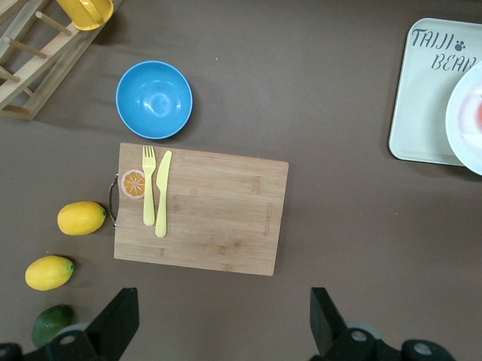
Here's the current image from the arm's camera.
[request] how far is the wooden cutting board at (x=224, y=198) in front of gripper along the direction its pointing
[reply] 41.3 cm
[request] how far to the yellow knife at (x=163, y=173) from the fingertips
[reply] 43.4 cm
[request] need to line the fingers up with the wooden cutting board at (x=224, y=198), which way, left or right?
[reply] Left
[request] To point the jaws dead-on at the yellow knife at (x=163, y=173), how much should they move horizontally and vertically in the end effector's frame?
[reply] 14.6 cm to the left; 4.7 cm up
